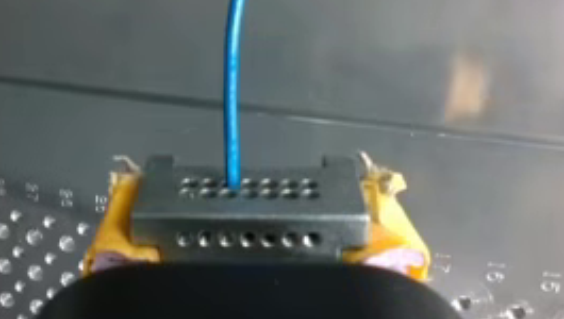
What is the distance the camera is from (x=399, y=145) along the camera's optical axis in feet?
0.912

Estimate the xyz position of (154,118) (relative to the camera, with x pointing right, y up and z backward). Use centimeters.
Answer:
(-6.3, 2.0, -31.1)

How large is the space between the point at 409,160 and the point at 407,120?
18mm

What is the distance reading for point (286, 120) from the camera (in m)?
0.291

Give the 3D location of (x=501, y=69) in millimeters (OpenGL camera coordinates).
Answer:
(86, 36, -258)

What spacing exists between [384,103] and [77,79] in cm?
15.4

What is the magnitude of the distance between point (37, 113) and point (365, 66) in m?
0.174

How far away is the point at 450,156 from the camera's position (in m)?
0.272

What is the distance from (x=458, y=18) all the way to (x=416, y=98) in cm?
3.6

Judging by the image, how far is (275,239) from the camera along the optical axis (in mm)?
114

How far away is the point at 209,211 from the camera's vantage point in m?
0.113

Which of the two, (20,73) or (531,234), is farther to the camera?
(20,73)

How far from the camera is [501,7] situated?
0.830 ft

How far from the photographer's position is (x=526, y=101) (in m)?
0.258

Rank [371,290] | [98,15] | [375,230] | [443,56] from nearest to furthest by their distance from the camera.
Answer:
[371,290]
[375,230]
[443,56]
[98,15]

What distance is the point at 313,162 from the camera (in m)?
0.292

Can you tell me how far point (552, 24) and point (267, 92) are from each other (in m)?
0.118

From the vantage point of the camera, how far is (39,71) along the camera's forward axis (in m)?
0.326

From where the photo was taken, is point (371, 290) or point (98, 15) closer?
point (371, 290)

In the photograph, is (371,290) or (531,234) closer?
(371,290)

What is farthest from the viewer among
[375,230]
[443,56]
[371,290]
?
[443,56]

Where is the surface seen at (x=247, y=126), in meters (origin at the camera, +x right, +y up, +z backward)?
(-0.016, 0.015, -0.297)

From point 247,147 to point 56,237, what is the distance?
0.382 feet
